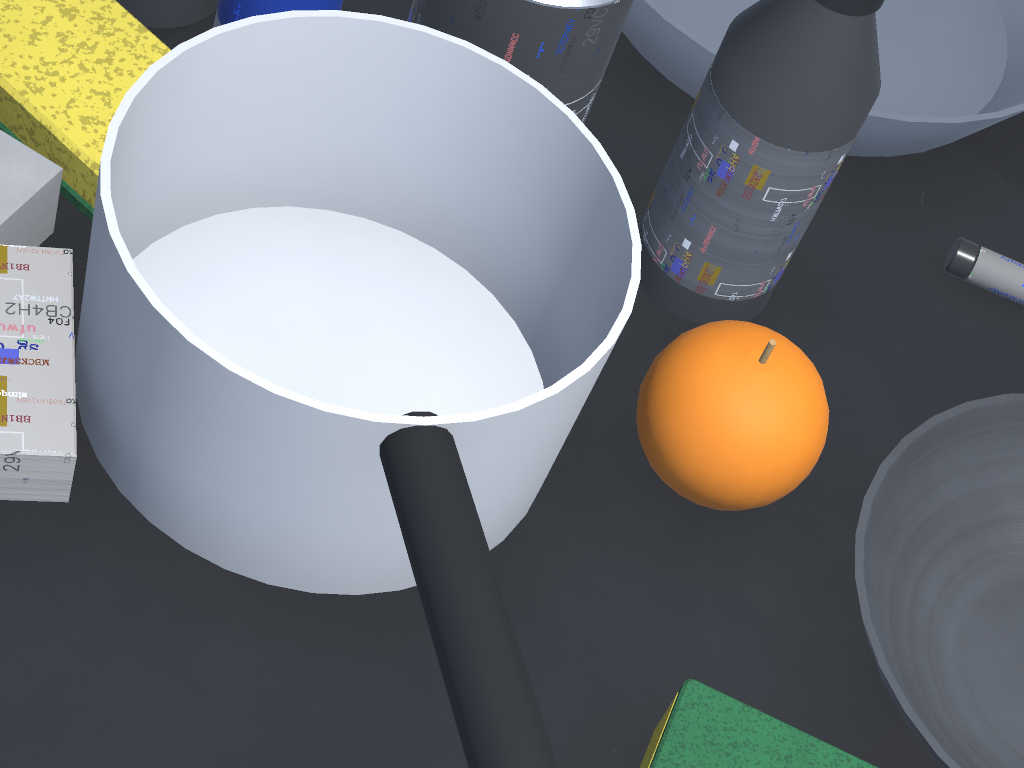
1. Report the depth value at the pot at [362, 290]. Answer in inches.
30.8
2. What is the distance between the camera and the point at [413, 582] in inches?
28.0
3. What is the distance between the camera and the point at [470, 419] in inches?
25.2
